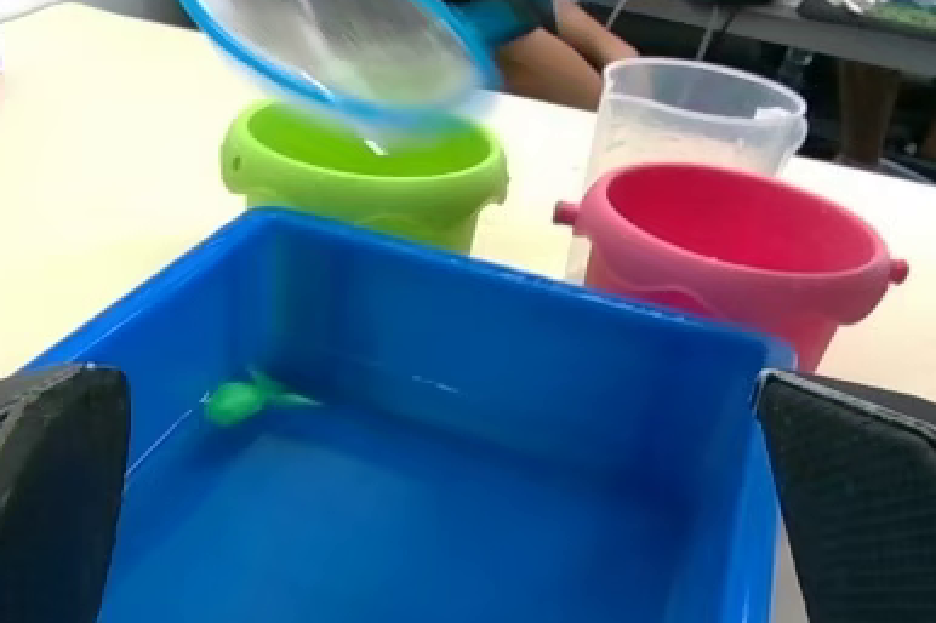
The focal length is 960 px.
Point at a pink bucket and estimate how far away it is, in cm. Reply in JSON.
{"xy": [680, 219], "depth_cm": 39.7}
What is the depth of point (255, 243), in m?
0.333
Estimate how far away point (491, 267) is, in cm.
32.1
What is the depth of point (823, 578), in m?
0.086
